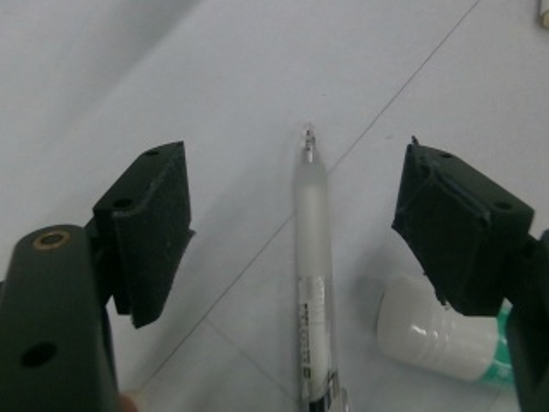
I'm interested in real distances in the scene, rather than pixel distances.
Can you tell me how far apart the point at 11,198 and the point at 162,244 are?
7.8 cm

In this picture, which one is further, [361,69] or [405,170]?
[361,69]

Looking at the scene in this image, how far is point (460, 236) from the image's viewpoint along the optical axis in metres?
0.083

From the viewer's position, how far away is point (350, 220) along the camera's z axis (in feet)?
0.437

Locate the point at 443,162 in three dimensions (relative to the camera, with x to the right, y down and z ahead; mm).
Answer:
(44, -11, 96)

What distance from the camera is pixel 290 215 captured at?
0.132m

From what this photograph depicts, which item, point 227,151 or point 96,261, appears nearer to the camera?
point 96,261

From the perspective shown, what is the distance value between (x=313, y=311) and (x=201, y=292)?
3.8 cm

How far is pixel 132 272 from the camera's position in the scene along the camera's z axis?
7.9cm

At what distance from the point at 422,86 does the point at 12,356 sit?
0.150 m

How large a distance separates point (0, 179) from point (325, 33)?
0.132m

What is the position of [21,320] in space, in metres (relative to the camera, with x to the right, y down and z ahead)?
(-0.039, 0.017, 0.055)

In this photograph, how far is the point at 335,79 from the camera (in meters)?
0.144

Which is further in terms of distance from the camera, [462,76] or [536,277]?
[462,76]

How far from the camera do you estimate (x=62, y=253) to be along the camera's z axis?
7.0cm

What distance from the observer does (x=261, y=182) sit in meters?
0.134

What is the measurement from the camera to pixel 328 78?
14.4 cm

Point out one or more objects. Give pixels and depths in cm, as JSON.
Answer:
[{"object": "tube", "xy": [436, 335], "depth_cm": 10.6}]
